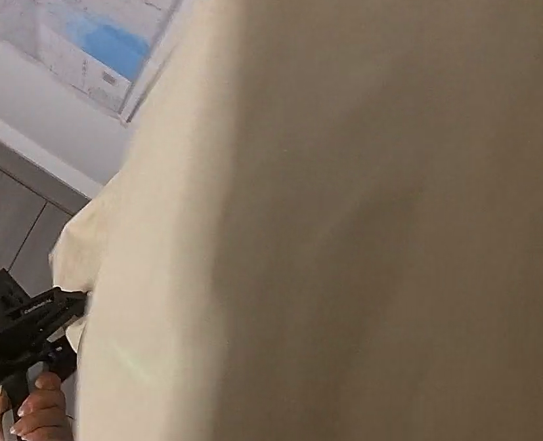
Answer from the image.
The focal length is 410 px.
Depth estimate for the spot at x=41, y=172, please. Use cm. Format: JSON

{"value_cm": 115.3}

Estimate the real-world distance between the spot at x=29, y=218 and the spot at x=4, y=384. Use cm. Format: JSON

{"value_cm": 99.2}

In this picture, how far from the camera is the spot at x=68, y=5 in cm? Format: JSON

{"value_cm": 30.8}

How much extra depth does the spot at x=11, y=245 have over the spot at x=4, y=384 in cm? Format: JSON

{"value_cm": 79.7}

